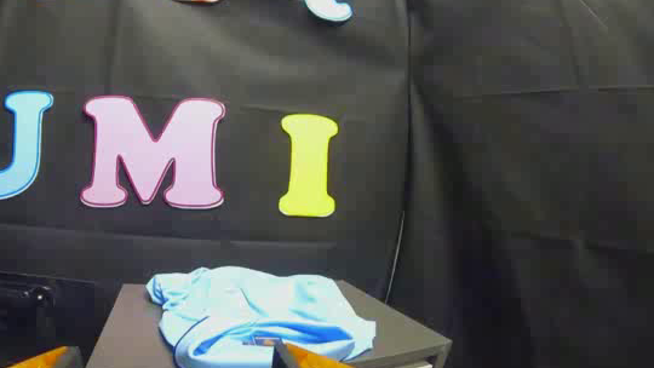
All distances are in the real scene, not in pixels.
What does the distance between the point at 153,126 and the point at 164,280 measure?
0.539 meters

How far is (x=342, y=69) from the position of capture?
1.089 metres

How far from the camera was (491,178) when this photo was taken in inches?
38.64

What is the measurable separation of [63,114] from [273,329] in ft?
2.594

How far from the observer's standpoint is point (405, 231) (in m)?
1.169

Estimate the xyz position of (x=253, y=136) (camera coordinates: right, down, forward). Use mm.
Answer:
(-182, -139, 985)

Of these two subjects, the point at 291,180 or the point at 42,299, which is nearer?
the point at 42,299

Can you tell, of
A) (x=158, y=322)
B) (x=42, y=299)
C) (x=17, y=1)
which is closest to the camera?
(x=158, y=322)

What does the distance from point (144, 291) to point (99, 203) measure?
425 millimetres

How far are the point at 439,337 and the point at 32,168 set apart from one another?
92.4 cm

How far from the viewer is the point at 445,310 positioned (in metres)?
1.032

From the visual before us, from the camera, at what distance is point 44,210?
0.759m

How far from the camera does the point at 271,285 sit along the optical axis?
532mm

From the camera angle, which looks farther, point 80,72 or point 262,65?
point 262,65

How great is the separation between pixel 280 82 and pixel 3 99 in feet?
2.371

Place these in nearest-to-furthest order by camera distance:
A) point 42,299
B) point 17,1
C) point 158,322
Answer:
point 158,322, point 42,299, point 17,1

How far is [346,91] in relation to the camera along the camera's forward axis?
1094 mm

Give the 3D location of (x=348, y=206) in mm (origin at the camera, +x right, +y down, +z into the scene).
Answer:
(60, 69, 1098)

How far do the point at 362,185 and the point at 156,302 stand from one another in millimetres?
743

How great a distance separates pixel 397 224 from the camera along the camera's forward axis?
117.4 centimetres

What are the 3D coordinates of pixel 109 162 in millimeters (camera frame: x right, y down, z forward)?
(-510, -61, 838)

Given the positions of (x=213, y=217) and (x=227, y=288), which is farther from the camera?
(x=213, y=217)

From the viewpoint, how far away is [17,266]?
717mm
